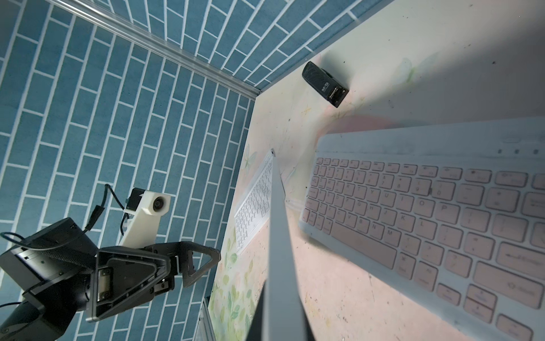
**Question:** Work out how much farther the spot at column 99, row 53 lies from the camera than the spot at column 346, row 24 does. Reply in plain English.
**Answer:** The spot at column 99, row 53 is more remote from the camera than the spot at column 346, row 24 by 150 millimetres.

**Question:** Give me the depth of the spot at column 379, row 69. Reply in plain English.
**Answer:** The spot at column 379, row 69 appears at a camera distance of 261 millimetres.

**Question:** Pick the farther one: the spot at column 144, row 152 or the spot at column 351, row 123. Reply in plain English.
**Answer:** Measured from the camera, the farther of the spot at column 144, row 152 and the spot at column 351, row 123 is the spot at column 144, row 152.

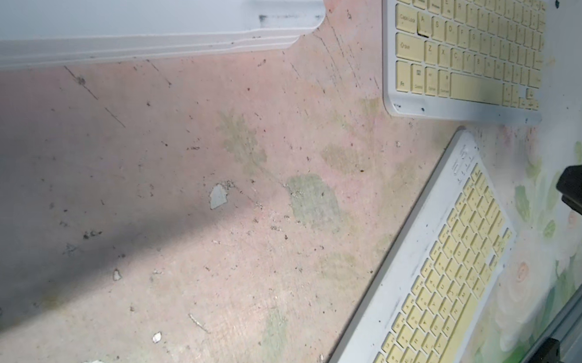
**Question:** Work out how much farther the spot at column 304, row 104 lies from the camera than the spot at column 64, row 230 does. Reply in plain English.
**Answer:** The spot at column 304, row 104 is more remote from the camera than the spot at column 64, row 230 by 66 millimetres.

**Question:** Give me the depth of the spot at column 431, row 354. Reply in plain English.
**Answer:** The spot at column 431, row 354 appears at a camera distance of 256 millimetres.

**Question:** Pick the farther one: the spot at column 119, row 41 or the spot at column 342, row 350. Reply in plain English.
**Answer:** Measured from the camera, the farther of the spot at column 119, row 41 and the spot at column 342, row 350 is the spot at column 342, row 350.

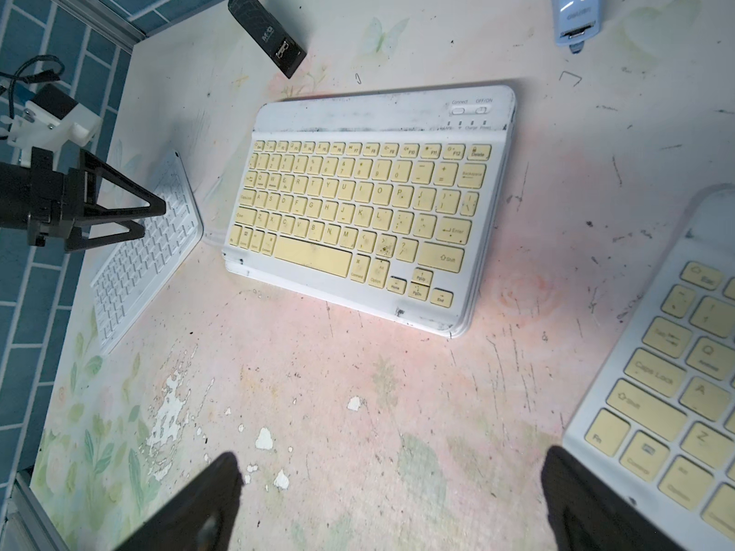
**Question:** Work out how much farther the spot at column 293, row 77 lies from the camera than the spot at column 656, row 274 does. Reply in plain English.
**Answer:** The spot at column 293, row 77 is more remote from the camera than the spot at column 656, row 274 by 182 millimetres.

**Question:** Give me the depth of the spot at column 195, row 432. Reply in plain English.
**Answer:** The spot at column 195, row 432 appears at a camera distance of 323 millimetres.

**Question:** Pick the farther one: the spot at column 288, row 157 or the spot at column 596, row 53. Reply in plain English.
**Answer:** Measured from the camera, the farther of the spot at column 288, row 157 and the spot at column 596, row 53 is the spot at column 288, row 157.

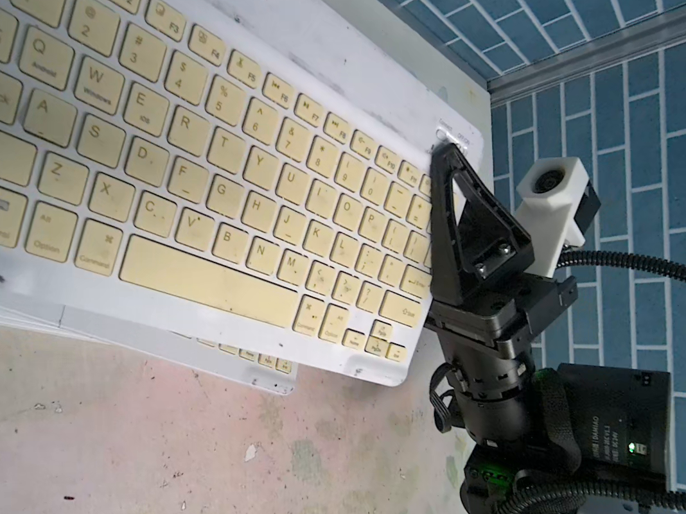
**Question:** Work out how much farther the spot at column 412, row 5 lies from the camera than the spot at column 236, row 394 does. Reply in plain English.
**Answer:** The spot at column 412, row 5 is more remote from the camera than the spot at column 236, row 394 by 273 millimetres.

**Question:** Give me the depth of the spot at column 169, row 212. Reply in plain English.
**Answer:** The spot at column 169, row 212 appears at a camera distance of 161 millimetres.

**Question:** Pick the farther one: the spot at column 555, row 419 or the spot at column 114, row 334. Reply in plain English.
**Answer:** Measured from the camera, the farther of the spot at column 555, row 419 and the spot at column 114, row 334 is the spot at column 555, row 419.

